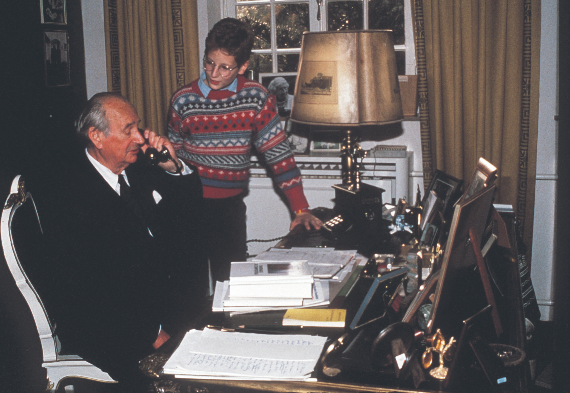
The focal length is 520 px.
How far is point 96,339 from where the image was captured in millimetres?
1583

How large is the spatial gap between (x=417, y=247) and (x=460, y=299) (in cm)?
63

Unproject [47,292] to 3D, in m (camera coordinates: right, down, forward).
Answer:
(-0.72, 0.29, 1.57)

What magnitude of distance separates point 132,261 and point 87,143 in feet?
1.49

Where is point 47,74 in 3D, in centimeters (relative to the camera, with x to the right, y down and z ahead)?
(-146, -75, 316)

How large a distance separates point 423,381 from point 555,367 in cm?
130

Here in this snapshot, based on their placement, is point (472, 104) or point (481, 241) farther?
point (472, 104)

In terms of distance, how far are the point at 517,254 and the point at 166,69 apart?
242 centimetres

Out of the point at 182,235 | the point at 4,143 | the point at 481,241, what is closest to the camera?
the point at 481,241

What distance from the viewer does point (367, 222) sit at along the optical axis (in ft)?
6.77

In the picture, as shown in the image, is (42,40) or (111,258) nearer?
(111,258)

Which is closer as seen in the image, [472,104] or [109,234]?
[109,234]

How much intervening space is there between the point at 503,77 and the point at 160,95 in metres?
2.08

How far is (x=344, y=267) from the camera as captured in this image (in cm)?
170

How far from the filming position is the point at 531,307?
2.43m

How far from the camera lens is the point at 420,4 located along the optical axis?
2.88m

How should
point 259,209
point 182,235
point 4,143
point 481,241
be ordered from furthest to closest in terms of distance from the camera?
point 259,209
point 4,143
point 182,235
point 481,241

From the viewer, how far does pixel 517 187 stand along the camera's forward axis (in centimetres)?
290

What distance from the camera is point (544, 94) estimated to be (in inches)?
114

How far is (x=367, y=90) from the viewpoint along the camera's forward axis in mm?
1951

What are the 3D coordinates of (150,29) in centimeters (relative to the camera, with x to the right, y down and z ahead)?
(-86, -107, 329)

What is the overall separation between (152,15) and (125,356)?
7.80ft

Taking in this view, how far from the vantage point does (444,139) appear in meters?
2.99
